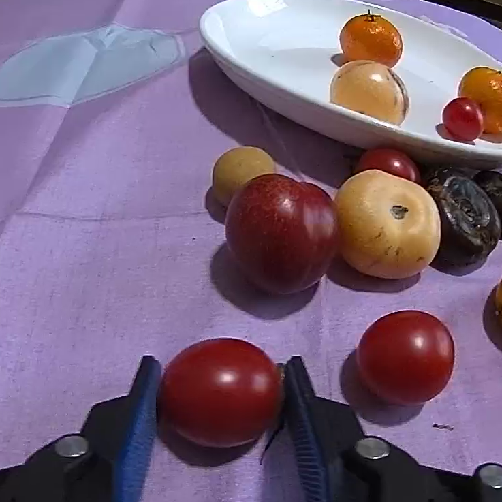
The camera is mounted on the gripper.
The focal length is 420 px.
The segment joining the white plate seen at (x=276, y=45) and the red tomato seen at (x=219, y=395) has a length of 28.2 centimetres.
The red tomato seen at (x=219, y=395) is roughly 3.3 centimetres across.
